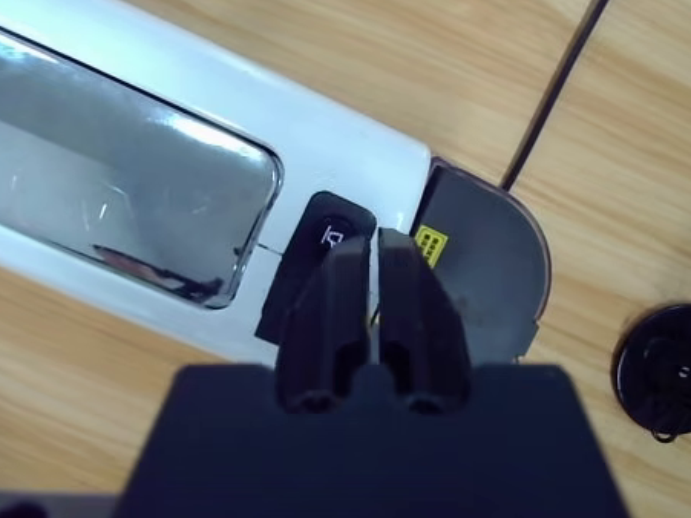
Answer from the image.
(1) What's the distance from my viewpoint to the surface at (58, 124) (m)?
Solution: 0.129 m
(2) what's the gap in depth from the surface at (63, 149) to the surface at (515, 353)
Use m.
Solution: 0.059 m
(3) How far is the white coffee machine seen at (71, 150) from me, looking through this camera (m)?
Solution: 0.129 m
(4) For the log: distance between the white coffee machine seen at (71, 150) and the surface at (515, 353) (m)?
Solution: 0.173 m
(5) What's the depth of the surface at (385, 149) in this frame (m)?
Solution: 0.144 m
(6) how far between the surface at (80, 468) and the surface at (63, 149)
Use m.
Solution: 0.347 m
